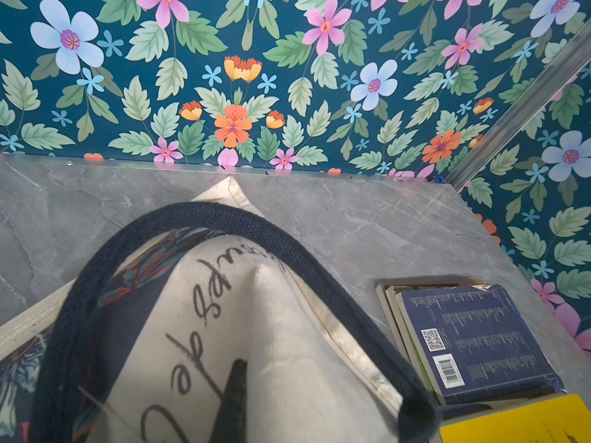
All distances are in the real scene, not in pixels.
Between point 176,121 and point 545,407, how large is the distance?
630 mm

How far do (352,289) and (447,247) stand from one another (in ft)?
0.848

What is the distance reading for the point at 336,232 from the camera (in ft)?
1.767

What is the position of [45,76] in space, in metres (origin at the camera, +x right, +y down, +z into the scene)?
(-0.376, -0.206, 0.366)

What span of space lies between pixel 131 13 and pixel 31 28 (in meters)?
0.135

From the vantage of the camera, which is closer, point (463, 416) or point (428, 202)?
point (463, 416)

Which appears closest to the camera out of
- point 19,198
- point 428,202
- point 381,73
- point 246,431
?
point 246,431

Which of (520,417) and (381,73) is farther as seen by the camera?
(381,73)

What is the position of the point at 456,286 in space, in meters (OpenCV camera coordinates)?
(0.240, 0.093, 0.475)

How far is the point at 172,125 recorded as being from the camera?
478mm

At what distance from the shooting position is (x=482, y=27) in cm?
51.9

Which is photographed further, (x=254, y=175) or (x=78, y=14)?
(x=254, y=175)

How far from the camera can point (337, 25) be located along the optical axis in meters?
0.447

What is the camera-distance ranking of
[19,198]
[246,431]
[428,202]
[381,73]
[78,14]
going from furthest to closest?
[428,202] → [381,73] → [19,198] → [78,14] → [246,431]

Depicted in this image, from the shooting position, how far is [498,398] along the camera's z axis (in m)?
0.387

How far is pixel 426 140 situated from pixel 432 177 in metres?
0.131

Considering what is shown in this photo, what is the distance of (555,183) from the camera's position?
633mm

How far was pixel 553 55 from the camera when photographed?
0.602 metres

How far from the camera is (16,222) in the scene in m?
0.346

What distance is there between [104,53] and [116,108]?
0.269ft

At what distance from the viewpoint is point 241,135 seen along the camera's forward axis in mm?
533

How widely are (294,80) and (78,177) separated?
402mm

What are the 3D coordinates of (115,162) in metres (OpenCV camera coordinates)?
(-0.336, -0.103, 0.476)
